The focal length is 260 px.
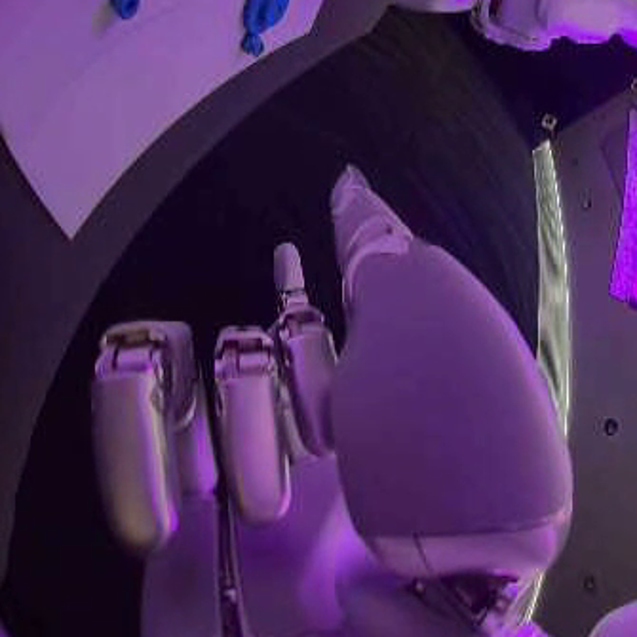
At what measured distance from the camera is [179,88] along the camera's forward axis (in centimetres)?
19.4

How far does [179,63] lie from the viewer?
0.170 metres

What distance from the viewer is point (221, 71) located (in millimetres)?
229

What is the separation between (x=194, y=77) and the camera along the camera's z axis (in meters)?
0.200

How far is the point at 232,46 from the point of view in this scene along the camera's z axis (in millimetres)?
212
